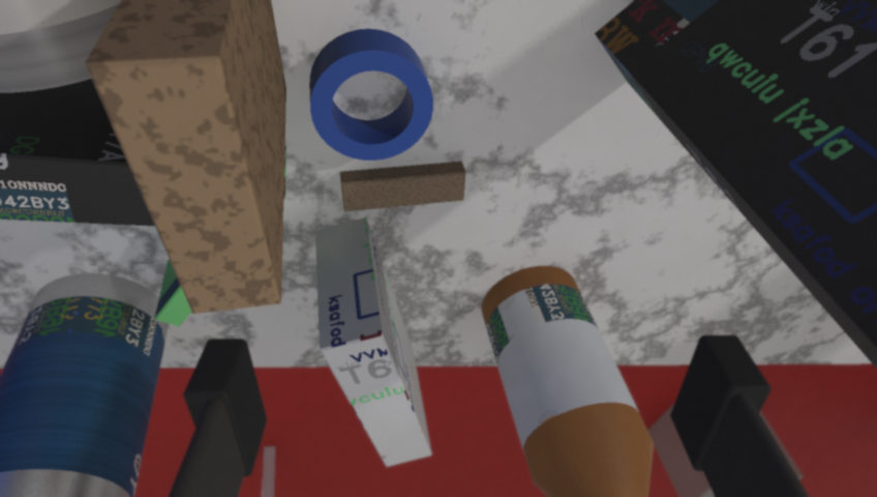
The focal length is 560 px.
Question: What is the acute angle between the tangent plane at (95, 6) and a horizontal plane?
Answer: About 45°.

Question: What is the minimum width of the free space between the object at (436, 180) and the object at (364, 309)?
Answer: About 12mm.

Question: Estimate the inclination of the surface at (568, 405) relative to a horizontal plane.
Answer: About 89°.

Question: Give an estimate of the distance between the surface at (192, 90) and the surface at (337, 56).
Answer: About 111mm.

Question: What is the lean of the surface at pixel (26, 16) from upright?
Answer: About 74°.

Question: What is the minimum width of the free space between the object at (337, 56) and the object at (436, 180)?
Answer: About 17mm.

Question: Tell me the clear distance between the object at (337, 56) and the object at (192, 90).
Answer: About 9mm.

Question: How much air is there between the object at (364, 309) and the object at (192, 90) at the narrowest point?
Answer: About 76mm.

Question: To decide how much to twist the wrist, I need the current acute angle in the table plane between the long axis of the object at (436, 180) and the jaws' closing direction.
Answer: About 1°.

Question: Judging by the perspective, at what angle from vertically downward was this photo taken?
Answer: About 45°.

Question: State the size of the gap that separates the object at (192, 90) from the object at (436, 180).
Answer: About 46mm.

